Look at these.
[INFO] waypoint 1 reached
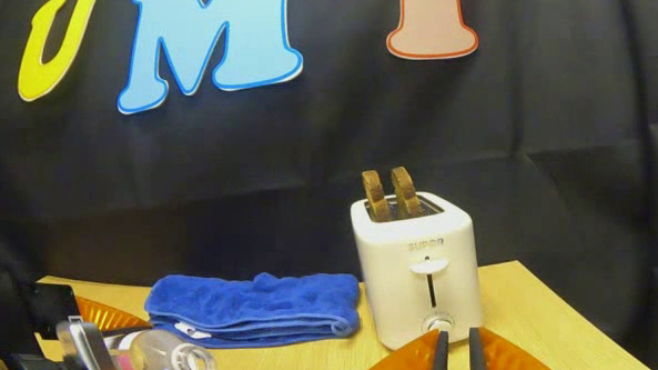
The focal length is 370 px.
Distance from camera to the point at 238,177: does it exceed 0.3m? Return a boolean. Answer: true
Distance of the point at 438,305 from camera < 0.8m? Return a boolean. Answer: true
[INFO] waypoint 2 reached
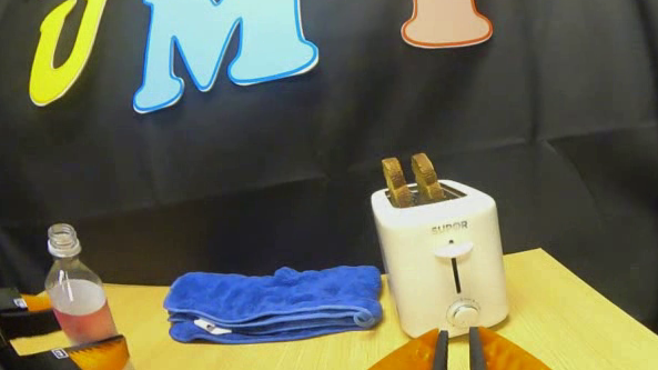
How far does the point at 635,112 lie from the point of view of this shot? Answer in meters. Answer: about 0.367m
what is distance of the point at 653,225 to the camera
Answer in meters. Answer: about 0.360m
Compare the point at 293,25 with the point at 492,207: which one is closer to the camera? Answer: the point at 492,207
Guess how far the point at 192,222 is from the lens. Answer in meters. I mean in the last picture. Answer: about 0.581m
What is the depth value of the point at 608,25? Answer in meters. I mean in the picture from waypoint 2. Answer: about 0.384m
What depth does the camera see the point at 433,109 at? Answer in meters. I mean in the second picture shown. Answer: about 0.526m
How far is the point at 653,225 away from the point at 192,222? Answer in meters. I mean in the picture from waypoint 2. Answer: about 0.746m
